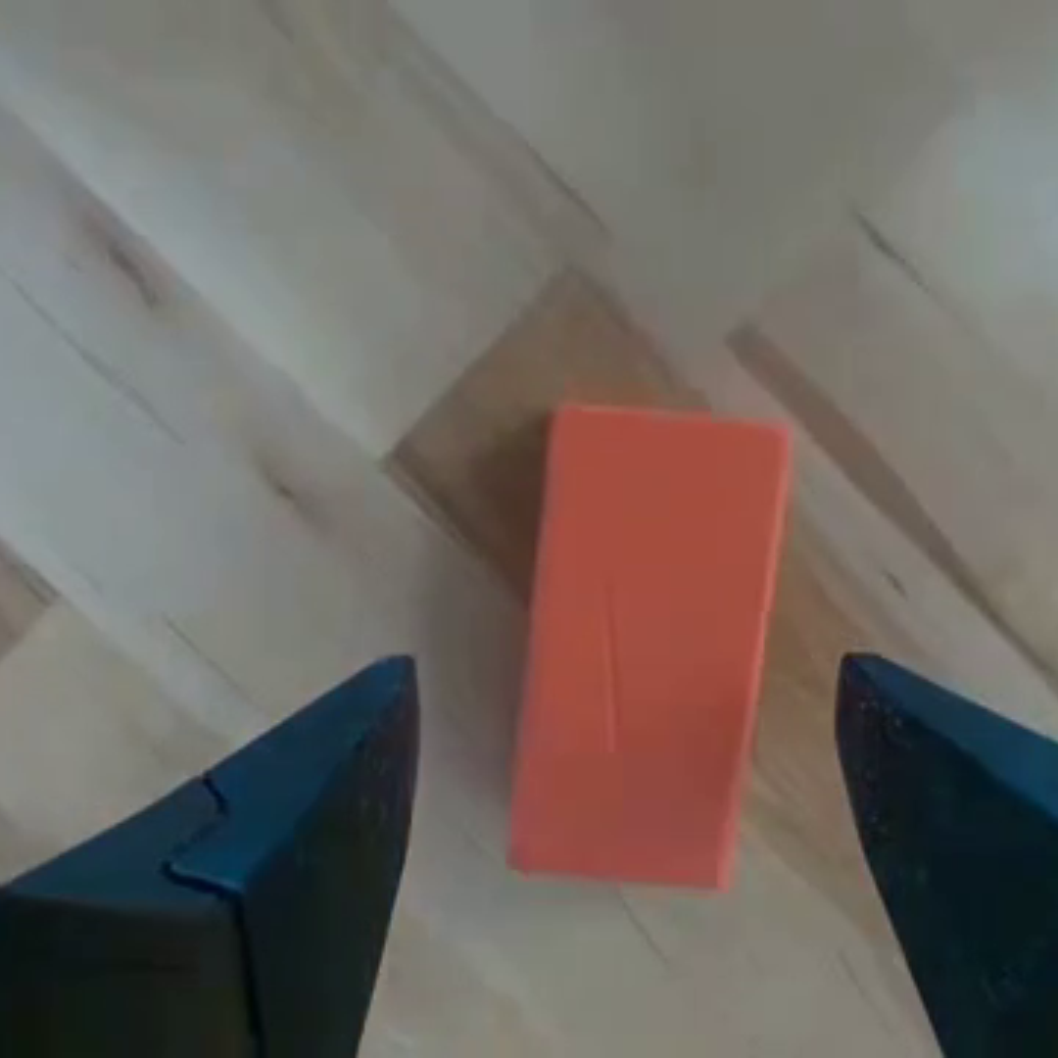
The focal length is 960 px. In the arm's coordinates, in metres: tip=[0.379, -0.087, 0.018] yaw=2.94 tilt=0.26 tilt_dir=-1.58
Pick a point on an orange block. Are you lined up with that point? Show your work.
Orange block: pixel (668, 483)
Spot straight below the gripper: (636, 674)
Offset right in the picture ≈ 0.003 m
Offset up in the picture ≈ 0.023 m
Picture right, in the arm's axes = (cos(yaw), sin(yaw)) = (cos(2.94), sin(2.94)) = (-0.980, 0.200)
Picture up, in the arm's axes = (-sin(yaw), cos(yaw)) = (-0.200, -0.980)
Move = offset right × picture right + offset up × picture up = 0.003 × (-0.980, 0.200) + 0.023 × (-0.200, -0.980) = (-0.008, -0.022) m
New position = tip + move = (0.379, -0.087) + (-0.008, -0.022) = (0.371, -0.109) m
Length of the move = √((-0.008)² + (-0.022)²) = 0.023 m
Lined up (within 0.02 m)? 0.023 ≥ 0.02, so no
